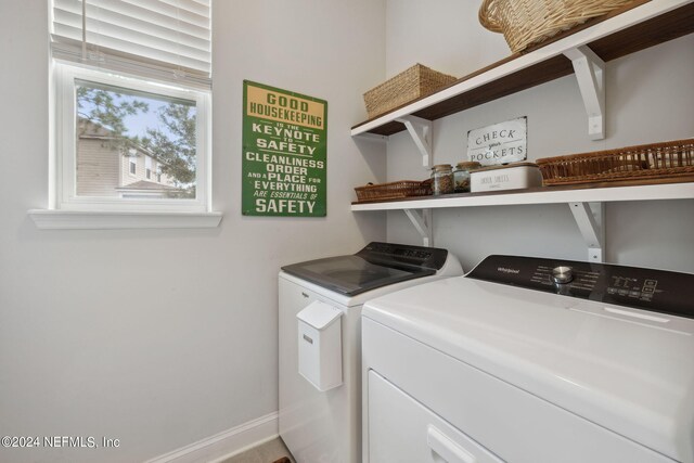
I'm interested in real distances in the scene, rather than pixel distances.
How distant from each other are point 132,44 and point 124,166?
535mm

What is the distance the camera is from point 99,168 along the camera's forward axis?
1274 mm

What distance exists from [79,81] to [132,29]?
12.7 inches

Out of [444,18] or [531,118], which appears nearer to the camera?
[531,118]

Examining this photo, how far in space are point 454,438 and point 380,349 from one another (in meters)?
0.30

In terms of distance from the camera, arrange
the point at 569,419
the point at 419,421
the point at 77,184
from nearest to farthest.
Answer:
the point at 569,419
the point at 419,421
the point at 77,184

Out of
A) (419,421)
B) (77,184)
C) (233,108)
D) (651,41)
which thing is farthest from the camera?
(233,108)

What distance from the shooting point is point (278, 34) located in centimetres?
163

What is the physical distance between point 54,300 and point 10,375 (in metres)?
0.30

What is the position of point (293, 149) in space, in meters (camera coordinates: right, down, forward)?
(-0.31, -0.48, 1.66)

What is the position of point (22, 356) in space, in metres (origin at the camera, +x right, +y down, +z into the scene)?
(-1.24, 0.48, 1.10)

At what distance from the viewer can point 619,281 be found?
0.88 m

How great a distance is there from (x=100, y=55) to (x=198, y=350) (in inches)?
54.2

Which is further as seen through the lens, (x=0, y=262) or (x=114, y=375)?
(x=114, y=375)

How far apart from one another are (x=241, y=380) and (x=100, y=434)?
0.58 meters

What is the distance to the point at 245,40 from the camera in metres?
1.53

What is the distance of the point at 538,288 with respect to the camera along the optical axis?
1.00 m

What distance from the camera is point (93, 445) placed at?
47.9 inches

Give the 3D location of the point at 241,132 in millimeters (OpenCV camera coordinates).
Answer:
(-557, -520, 1515)

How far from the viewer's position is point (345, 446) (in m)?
1.05

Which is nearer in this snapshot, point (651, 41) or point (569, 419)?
point (569, 419)

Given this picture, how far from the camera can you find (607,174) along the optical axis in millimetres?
815

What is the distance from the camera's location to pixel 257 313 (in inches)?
62.0
